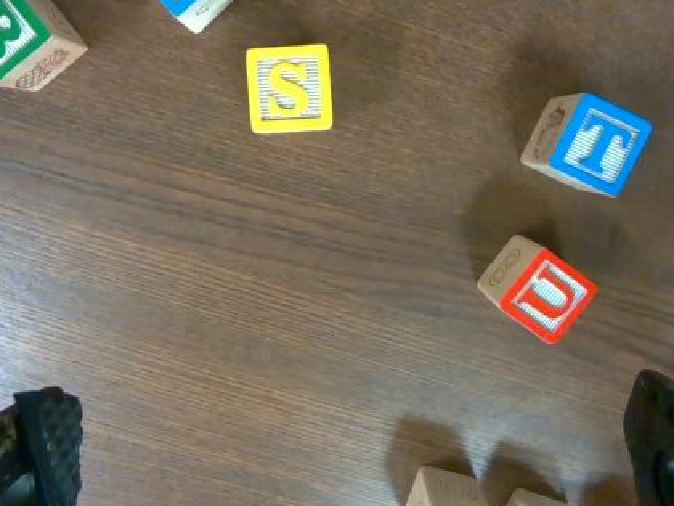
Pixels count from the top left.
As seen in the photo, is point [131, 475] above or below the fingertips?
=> Point [131, 475] appears below the fingertips in the photo.
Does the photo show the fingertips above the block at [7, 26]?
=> Nope.
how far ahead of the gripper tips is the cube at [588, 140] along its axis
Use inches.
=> About 4.7 in, forward only.
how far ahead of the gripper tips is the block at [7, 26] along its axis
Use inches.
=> About 5.0 in, forward only.
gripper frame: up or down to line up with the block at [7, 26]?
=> Move the gripper up.
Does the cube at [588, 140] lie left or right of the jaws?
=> Right, I think.
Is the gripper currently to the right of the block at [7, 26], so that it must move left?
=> yep
